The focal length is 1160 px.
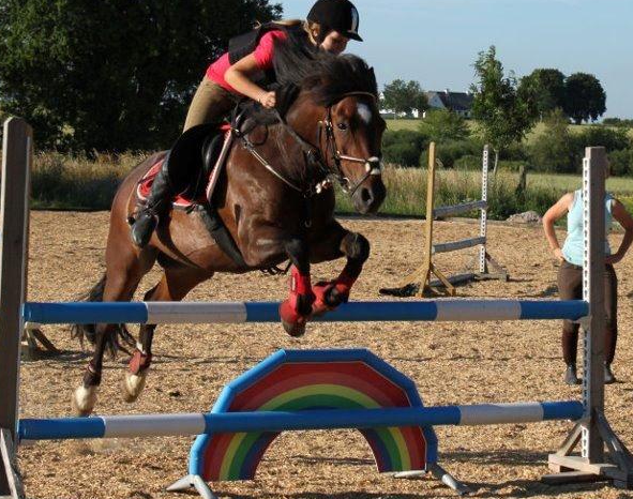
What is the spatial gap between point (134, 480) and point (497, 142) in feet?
78.0

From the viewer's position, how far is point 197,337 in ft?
34.3

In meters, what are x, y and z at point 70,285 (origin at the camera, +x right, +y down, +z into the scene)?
(-2.87, 0.42, 13.49)

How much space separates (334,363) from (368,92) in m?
1.36

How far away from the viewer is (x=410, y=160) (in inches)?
2008

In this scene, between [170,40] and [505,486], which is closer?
[505,486]

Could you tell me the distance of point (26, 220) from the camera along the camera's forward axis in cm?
526

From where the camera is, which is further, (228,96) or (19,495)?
(228,96)

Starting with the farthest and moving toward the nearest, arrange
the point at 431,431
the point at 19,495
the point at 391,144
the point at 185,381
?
the point at 391,144 > the point at 185,381 > the point at 431,431 > the point at 19,495

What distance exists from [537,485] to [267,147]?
7.34ft

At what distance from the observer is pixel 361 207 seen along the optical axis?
5.11m

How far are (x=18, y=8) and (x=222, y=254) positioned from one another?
33.0 m

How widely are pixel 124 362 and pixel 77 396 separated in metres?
2.35

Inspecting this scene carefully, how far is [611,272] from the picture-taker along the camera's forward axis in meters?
8.81

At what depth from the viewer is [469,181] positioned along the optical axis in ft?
88.9

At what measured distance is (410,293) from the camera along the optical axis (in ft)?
45.2

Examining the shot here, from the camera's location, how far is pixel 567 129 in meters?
54.8

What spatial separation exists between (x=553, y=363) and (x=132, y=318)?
5255 mm

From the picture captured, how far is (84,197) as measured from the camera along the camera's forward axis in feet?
79.6

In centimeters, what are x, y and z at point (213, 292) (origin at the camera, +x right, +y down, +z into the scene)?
(-117, 49, 1316)

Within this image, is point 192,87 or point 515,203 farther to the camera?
point 192,87

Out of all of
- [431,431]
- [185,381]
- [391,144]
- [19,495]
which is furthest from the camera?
[391,144]

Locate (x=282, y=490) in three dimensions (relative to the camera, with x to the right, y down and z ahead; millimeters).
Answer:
(-171, 1201, 5775)
